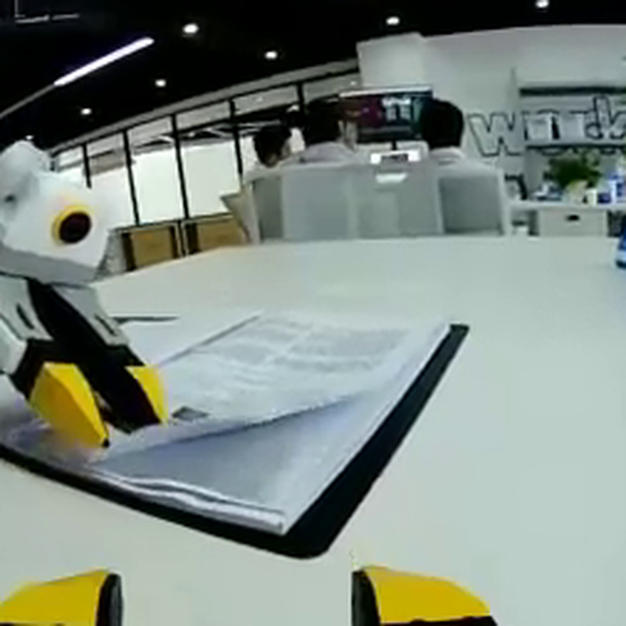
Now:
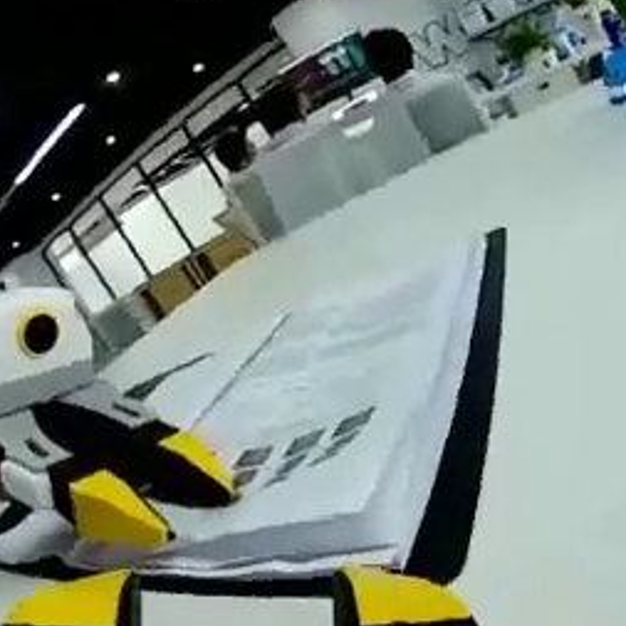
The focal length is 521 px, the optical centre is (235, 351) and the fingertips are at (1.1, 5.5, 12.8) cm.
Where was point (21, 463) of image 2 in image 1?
[6, 322]
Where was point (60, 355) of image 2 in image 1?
[78, 251]
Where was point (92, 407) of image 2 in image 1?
[78, 308]
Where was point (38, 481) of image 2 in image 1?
[16, 346]
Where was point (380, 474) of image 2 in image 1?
[290, 462]
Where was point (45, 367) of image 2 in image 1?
[60, 254]
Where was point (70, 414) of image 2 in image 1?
[58, 304]
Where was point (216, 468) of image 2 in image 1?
[161, 410]
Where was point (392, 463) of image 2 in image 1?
[302, 459]
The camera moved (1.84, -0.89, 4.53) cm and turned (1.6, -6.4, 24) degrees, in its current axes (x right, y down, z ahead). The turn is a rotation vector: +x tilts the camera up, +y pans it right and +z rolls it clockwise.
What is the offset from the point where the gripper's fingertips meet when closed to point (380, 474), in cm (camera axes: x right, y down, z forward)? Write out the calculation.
Same point in image 1: (290, 462)
Lens distortion: too large to triangulate
Depth: about 17.2 cm
Right of the camera: about 5.0 cm
Down from the camera: about 4.3 cm
From the fingertips = (right, down, depth) - fingertips = (5.0, 4.3, 17.2) - (1.1, 5.5, 12.8) = (3.9, -1.2, 4.4) cm
Would the fingertips close on that exact spot? no
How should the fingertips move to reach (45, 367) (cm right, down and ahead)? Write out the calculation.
Same point in image 1: (60, 254)
Lens distortion: small
Corrected for the turn = (60, 254) rotated by (-1.6, 6.4, -24) degrees = (101, 336)
Disparity in x = 101 - 45 = 56 px
Pixels from centre = 101 - 235 = -134 px
Depth = (focal length * move right - pixels from centre * move ahead) / disparity = (521 * 1.84 - (-134) * 4.53) / 56 = (958.64 - (-607.02)) / 56 = 1565.66 / 56 = 28.0 cm
Right of the camera: about -10.7 cm
Down from the camera: about 0.9 cm
From the fingertips = (right, down, depth) - fingertips = (-10.7, 0.9, 28.0) - (1.1, 5.5, 12.8) = (-11.8, -4.6, 15.2) cm
Would the fingertips close on that exact spot? no
